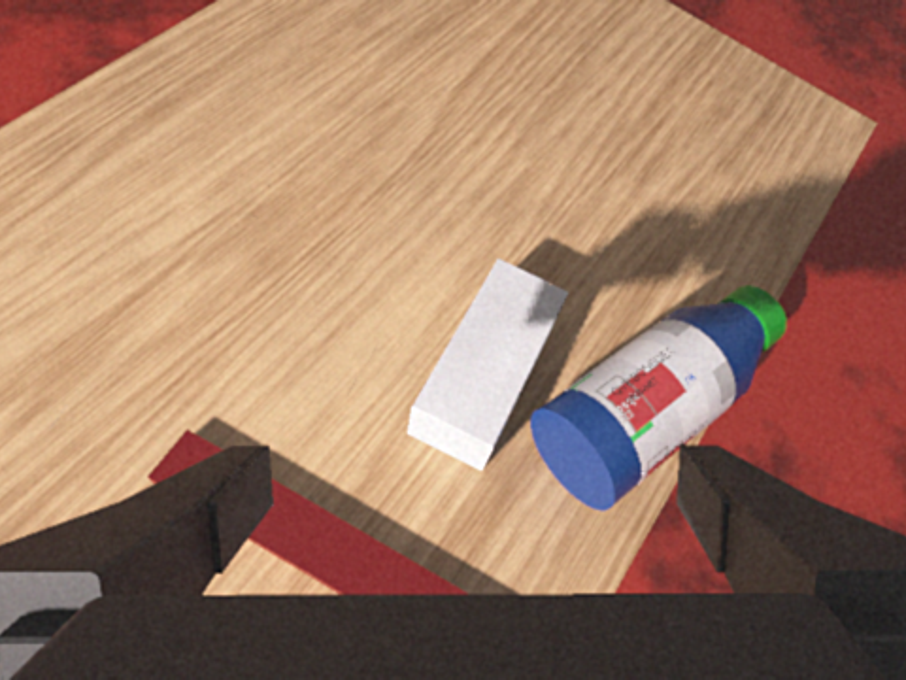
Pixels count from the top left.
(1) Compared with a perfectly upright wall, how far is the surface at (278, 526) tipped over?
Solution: 90 deg.
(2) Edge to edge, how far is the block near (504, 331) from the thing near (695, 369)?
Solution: 0.3 inches.
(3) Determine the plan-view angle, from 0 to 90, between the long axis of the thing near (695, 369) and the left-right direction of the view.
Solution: 37 deg.
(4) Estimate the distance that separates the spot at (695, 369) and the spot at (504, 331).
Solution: 3.1 inches.
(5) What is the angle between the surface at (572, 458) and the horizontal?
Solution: 90 deg.
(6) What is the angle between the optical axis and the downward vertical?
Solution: 29 deg.
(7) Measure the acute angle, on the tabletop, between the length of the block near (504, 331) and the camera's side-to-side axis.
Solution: 64 deg.
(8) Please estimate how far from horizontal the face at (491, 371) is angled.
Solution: 0 deg.
